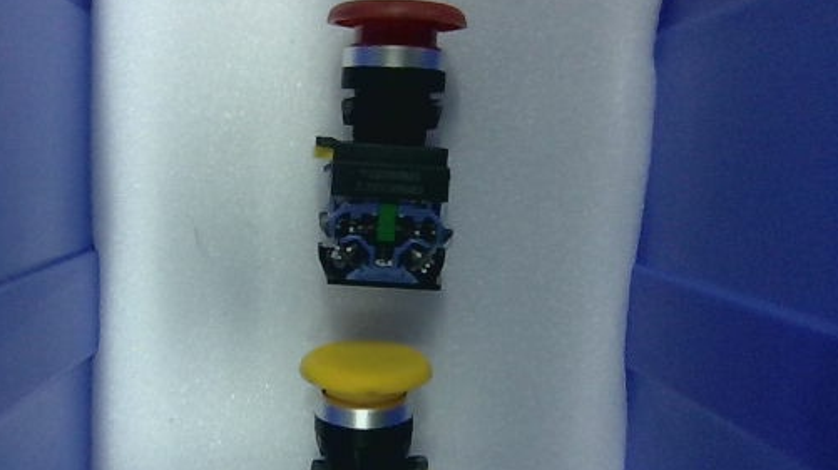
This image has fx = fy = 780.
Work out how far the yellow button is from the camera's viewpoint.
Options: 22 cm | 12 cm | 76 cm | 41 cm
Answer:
22 cm
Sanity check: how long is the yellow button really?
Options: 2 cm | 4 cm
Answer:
4 cm
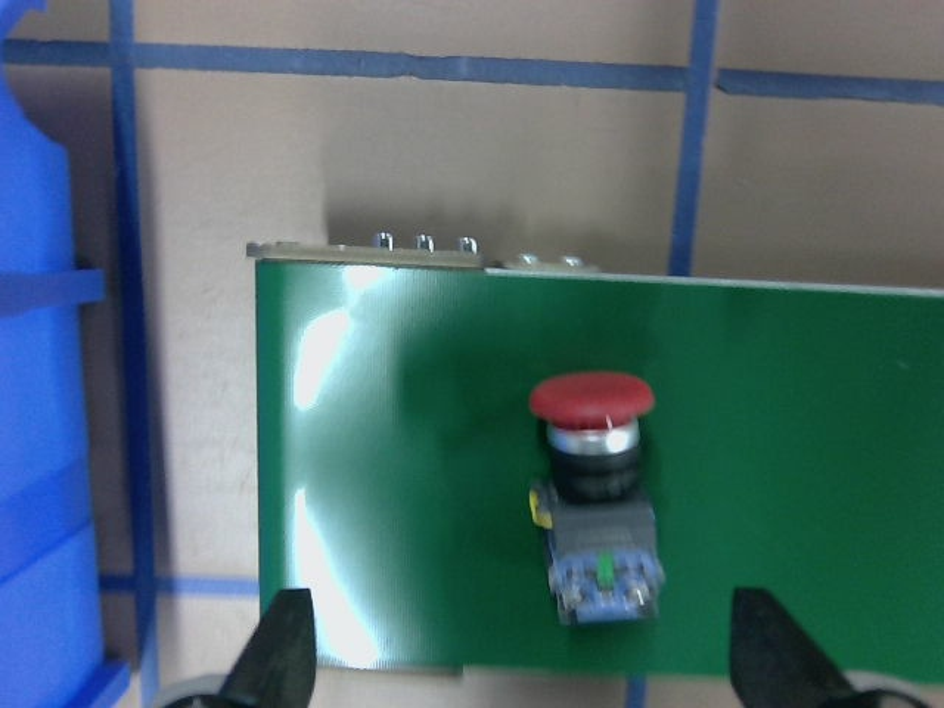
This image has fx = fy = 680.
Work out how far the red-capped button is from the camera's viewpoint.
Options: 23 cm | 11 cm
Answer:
23 cm
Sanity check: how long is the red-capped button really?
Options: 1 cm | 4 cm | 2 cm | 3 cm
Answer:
4 cm
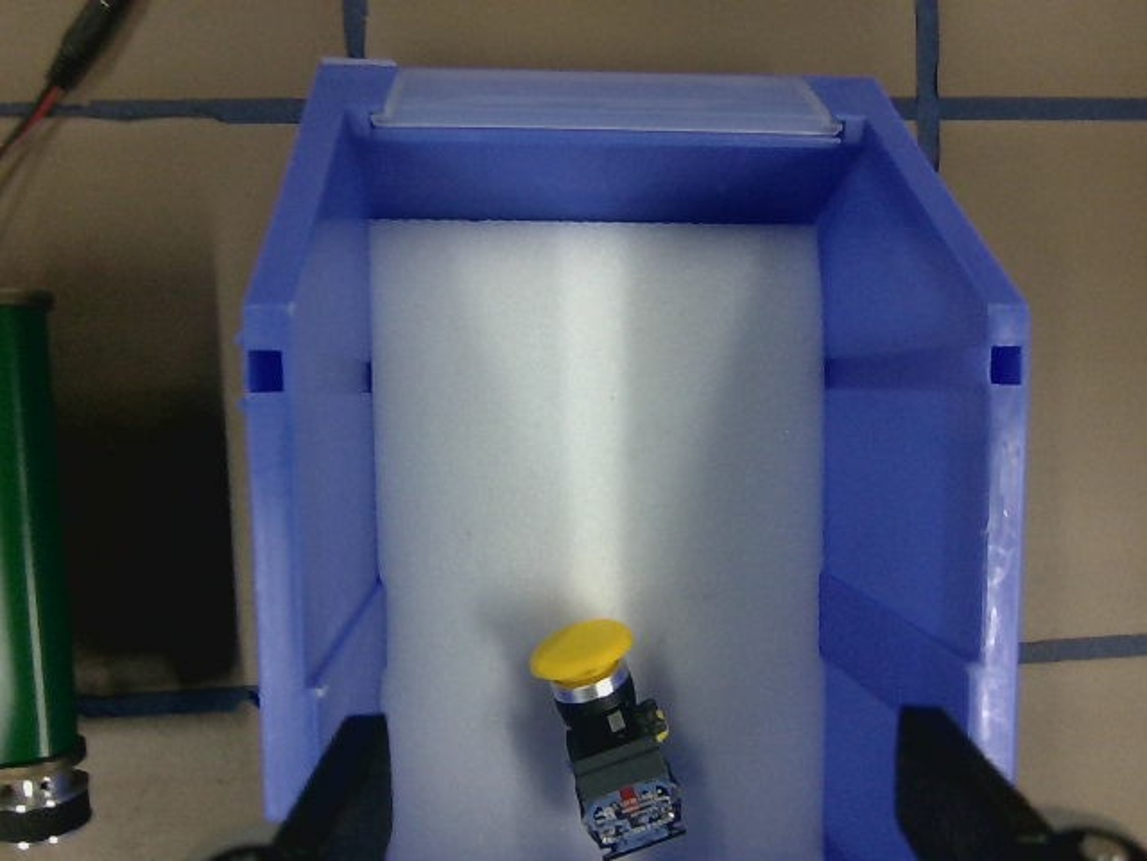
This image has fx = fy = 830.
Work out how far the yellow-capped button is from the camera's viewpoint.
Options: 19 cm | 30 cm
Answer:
30 cm
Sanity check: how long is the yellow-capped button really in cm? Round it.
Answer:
4 cm
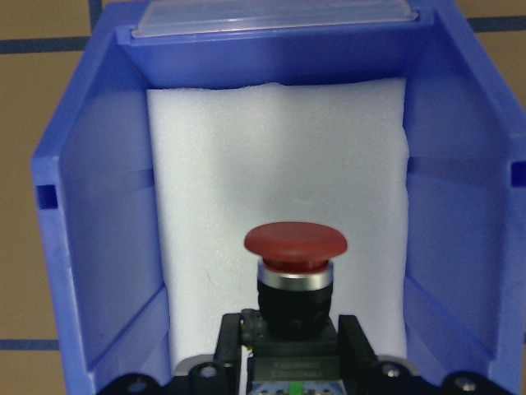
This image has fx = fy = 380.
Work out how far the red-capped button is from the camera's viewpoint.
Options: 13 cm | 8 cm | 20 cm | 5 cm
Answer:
13 cm
